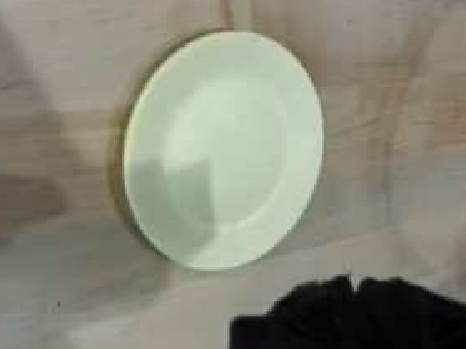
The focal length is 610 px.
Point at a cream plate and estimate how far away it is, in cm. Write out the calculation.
Position in the image: (226, 147)
Edge pixels: (222, 30), (222, 269)
Size in pixels = 269 - 30 = 239 px
Physical size ~ 11.6 cm
Depth = focal length * physical size / size in pixels = 610 * 11.6 / 239 = 29.6 cm
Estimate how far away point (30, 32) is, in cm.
23.8
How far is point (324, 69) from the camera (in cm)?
32.2
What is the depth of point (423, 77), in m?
0.364
